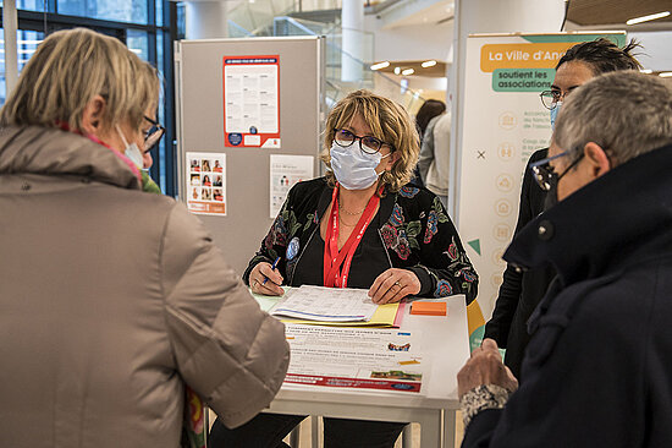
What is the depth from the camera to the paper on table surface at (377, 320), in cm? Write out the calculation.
Edge pixels: (283, 321), (403, 307)
Real size across the view ≈ 34.4 cm
Apparent size = sqrt((403 - 283)^2 + (321 - 307)^2) = 121 px
Focal length ≈ 650 px
Distance from the camera = focal length * real size / apparent size = 650 * 34.4 / 121 = 184.8 cm
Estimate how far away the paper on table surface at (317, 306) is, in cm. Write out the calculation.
Edge pixels: (278, 301), (376, 307)
Real size across the view ≈ 30.2 cm
Apparent size = sqrt((376 - 278)^2 + (307 - 301)^2) = 98 px
Distance from the camera = focal length * real size / apparent size = 650 * 30.2 / 98 = 200.3 cm
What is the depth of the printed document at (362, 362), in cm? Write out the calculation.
Edge pixels: (290, 354), (424, 362)
Real size across the view ≈ 32.6 cm
Apparent size = sqrt((424 - 290)^2 + (362 - 354)^2) = 134 px
Distance from the camera = focal length * real size / apparent size = 650 * 32.6 / 134 = 158.1 cm
